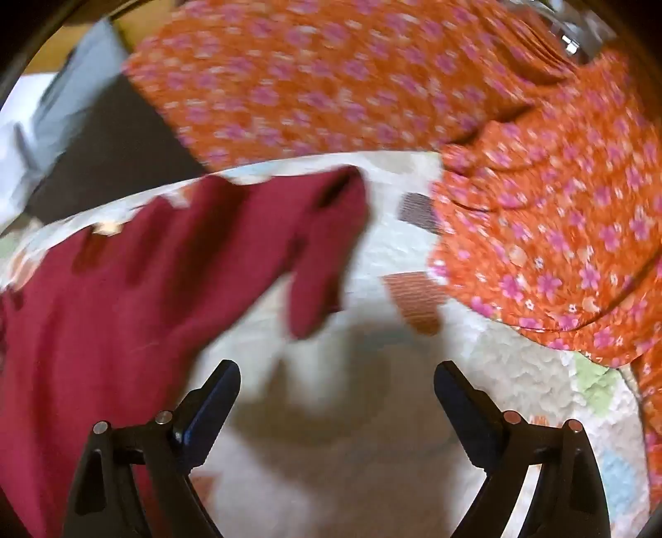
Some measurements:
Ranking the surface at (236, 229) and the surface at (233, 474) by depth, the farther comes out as the surface at (236, 229).
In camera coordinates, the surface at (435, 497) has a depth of 11.5 cm.
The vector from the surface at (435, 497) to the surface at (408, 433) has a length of 5.2 cm.
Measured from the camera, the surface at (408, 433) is 14.6 cm away.
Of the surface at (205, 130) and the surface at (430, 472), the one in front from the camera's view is the surface at (430, 472).
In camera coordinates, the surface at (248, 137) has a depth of 33.7 cm.
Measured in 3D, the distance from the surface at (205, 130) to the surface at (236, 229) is 24.7 cm.
